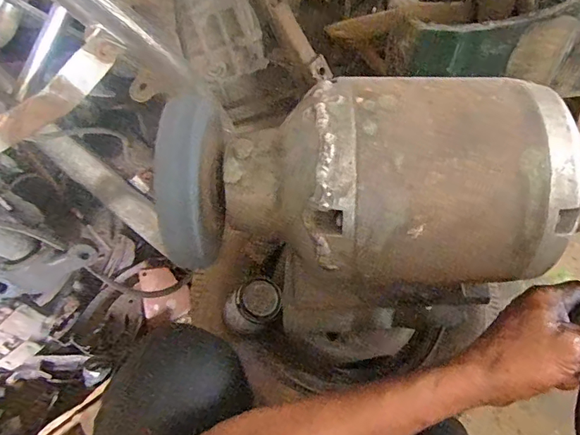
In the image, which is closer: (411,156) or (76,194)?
(411,156)

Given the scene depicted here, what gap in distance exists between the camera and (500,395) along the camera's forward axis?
32.8 cm

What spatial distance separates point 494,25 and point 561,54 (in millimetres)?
143

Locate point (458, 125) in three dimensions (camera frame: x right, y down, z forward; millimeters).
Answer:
(110, -59, 283)

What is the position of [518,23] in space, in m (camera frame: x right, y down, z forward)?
(0.382, -0.323, 0.719)

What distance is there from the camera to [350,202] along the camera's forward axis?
0.930 ft

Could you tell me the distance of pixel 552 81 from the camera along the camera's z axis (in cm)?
80.4

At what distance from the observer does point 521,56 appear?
763 millimetres

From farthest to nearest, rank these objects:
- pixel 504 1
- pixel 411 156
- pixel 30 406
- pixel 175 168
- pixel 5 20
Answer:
pixel 504 1 → pixel 30 406 → pixel 5 20 → pixel 175 168 → pixel 411 156

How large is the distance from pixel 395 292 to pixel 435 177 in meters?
0.192

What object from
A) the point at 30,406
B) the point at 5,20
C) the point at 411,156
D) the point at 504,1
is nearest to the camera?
the point at 411,156

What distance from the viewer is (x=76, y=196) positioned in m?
0.816

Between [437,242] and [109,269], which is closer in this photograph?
[437,242]

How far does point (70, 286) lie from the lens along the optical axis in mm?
771

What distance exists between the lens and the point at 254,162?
1.061ft

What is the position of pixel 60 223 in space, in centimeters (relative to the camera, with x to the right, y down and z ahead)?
(-39.1, 0.9, 79.7)

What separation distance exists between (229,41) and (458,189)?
0.582 meters

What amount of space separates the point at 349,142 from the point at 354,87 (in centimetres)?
5.0

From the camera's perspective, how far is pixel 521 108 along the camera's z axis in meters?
0.286

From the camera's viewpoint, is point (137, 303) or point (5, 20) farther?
point (137, 303)

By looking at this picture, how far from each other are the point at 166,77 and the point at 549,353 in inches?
20.61

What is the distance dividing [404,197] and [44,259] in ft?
1.736

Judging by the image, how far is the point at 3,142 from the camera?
47.2 cm
